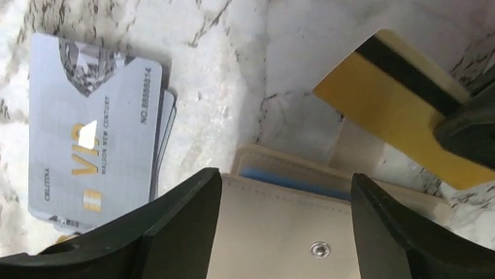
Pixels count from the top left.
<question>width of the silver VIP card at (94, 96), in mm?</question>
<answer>57</answer>
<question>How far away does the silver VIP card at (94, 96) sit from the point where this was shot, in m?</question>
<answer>0.161</answer>
